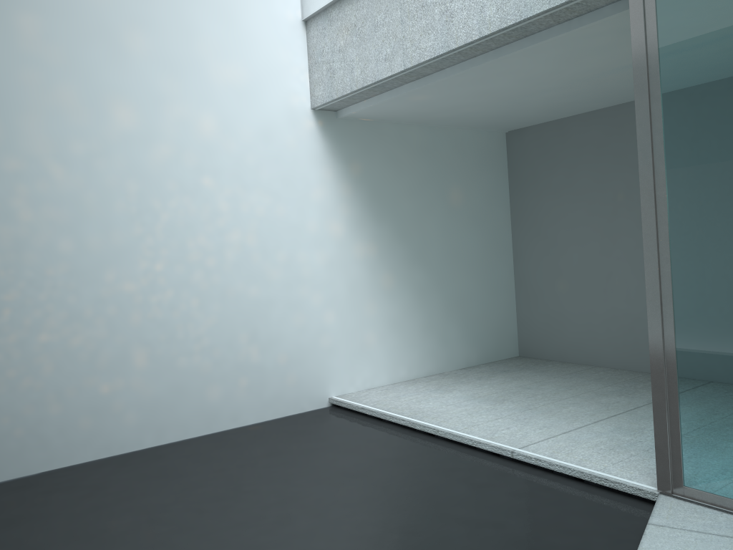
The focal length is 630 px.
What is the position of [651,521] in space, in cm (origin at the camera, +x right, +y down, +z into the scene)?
(102, 96, 227)

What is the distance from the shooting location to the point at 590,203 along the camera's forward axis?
16.4ft

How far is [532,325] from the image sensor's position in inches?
217

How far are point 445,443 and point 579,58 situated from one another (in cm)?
223

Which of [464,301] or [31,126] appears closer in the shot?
[31,126]

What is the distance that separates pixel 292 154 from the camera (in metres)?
4.39

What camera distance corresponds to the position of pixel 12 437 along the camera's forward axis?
3351mm

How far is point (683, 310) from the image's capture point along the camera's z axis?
7.92ft

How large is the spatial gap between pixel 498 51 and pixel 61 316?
9.09 ft

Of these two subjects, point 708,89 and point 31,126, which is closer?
point 708,89

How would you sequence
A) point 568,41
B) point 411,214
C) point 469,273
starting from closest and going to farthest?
point 568,41
point 411,214
point 469,273

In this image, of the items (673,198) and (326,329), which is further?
(326,329)

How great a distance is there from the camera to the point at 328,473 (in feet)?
10.3

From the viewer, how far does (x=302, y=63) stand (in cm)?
446

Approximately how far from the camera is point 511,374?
193 inches

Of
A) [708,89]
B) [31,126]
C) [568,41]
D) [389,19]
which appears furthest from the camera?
[389,19]

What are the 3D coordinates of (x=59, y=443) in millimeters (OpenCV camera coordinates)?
(-1684, 1046, 3483)

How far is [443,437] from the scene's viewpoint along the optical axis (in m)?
3.58

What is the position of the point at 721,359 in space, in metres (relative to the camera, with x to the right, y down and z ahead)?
(1.29, 0.39, 2.31)

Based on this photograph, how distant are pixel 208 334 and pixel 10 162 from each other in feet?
4.84

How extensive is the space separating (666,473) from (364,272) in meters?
2.62

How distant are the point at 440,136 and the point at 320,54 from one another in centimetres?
132

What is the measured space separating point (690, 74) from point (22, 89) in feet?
10.7
